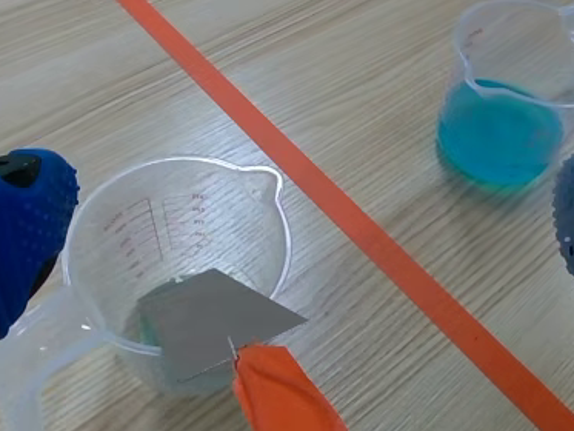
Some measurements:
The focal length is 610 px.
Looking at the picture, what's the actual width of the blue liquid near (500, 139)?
Roughly 72 millimetres.
